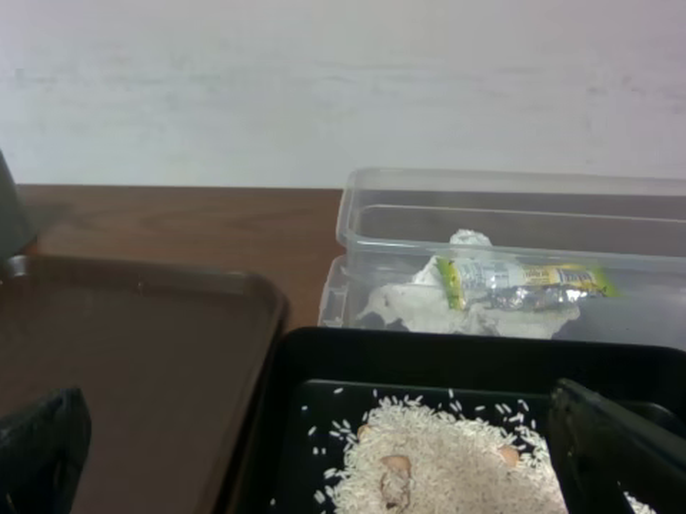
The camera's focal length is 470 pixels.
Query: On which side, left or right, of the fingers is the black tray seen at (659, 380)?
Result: That's right.
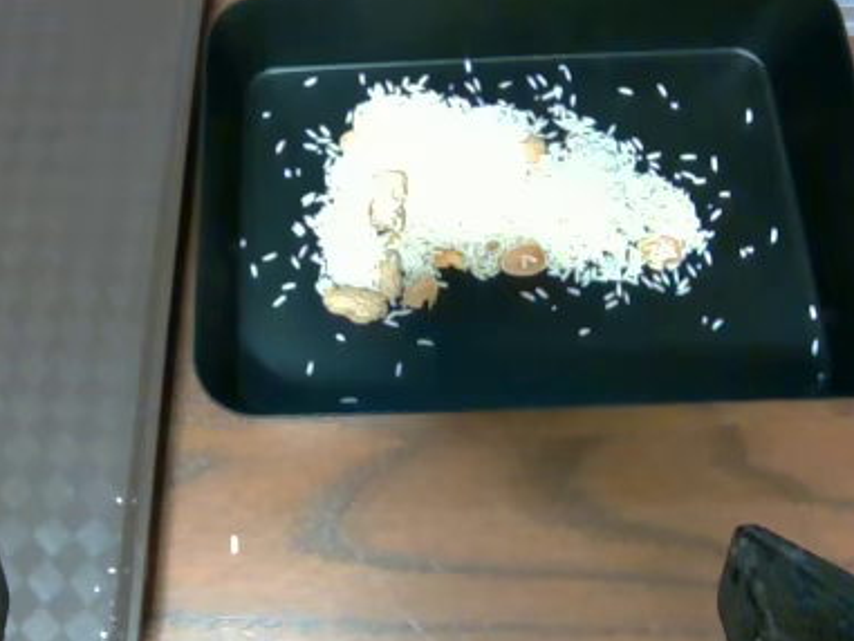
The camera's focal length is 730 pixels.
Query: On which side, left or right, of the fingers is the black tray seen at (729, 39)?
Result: That's right.
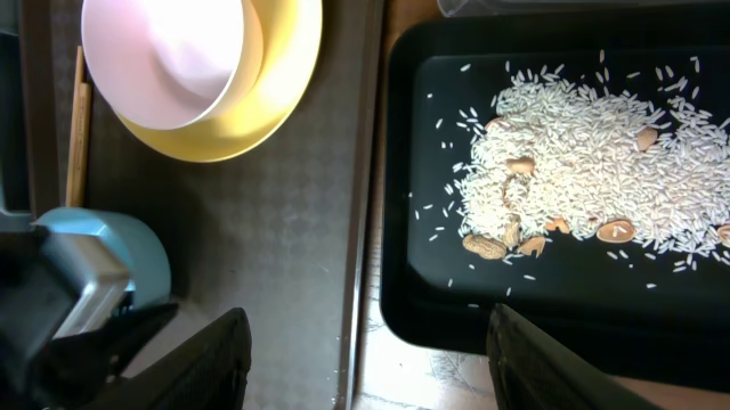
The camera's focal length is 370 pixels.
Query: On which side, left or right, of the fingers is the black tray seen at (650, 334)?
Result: That's right.
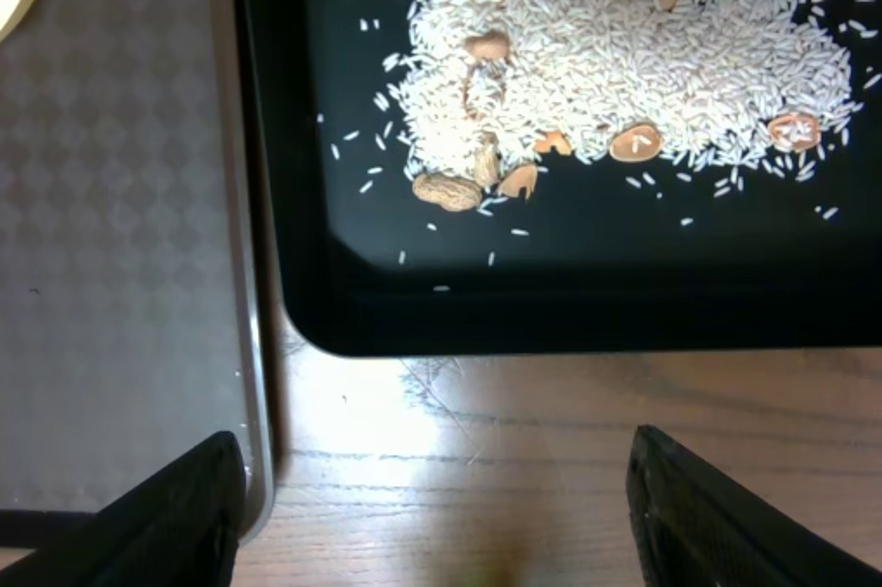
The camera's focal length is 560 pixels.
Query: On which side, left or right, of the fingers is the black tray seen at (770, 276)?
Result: That's right.
